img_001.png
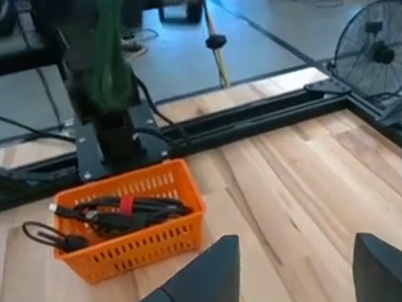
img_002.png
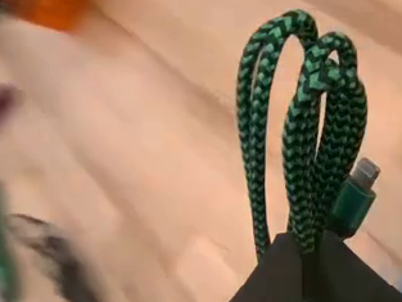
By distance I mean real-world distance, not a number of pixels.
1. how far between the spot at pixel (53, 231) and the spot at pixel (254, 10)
The real-world distance between the spot at pixel (53, 231) and the spot at pixel (254, 10) is approximately 0.30 m.
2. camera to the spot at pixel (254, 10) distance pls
The distance from the camera to the spot at pixel (254, 10) is 0.37 m.
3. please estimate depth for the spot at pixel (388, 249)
The estimated depth of the spot at pixel (388, 249) from the camera is 0.26 m.
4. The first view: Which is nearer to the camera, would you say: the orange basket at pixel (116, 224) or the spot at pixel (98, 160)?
In the depth comparison of the orange basket at pixel (116, 224) and the spot at pixel (98, 160), the closer one is the orange basket at pixel (116, 224).
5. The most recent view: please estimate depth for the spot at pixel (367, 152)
In camera coordinates, the spot at pixel (367, 152) has a depth of 0.28 m.
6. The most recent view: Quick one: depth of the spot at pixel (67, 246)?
The camera sees the spot at pixel (67, 246) at a depth of 0.44 m.
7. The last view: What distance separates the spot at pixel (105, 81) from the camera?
The picture puts the spot at pixel (105, 81) at a depth of 0.47 m.
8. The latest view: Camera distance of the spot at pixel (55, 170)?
Relative to the camera, the spot at pixel (55, 170) sits at a depth of 0.48 m.
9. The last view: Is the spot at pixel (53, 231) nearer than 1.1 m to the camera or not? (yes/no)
Yes.
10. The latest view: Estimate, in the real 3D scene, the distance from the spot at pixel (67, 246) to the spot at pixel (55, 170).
The segment joining the spot at pixel (67, 246) and the spot at pixel (55, 170) has a length of 0.09 m.
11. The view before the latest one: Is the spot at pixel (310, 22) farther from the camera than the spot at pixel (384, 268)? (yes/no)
Yes.
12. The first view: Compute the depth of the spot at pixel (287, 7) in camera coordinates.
The camera depth at the spot at pixel (287, 7) is 4.33 m.
